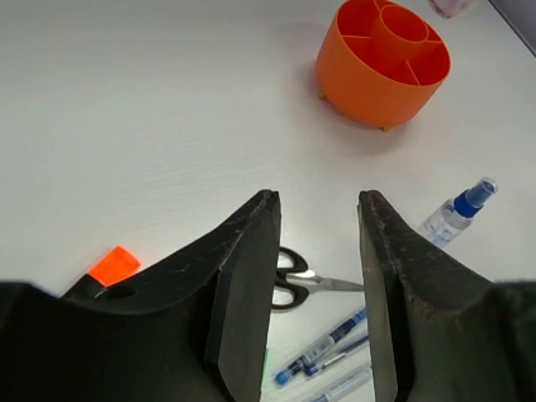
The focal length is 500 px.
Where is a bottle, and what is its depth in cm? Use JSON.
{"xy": [453, 218], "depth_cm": 46.2}
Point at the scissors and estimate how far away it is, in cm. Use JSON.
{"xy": [298, 282], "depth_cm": 45.0}
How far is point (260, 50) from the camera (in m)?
0.617
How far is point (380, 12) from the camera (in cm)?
55.5
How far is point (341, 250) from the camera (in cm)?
49.0
